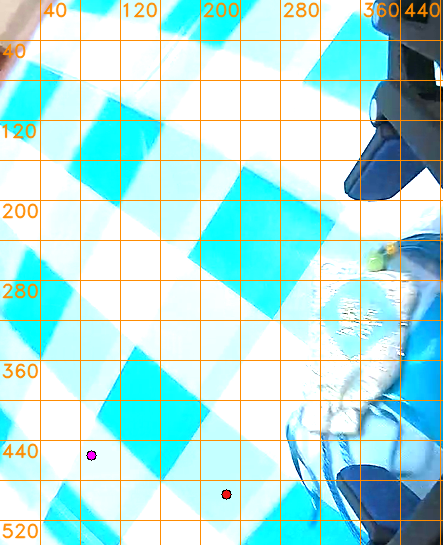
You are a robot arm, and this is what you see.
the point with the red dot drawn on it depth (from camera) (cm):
21.1
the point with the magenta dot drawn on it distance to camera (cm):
25.0
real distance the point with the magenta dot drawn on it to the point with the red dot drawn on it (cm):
9.2
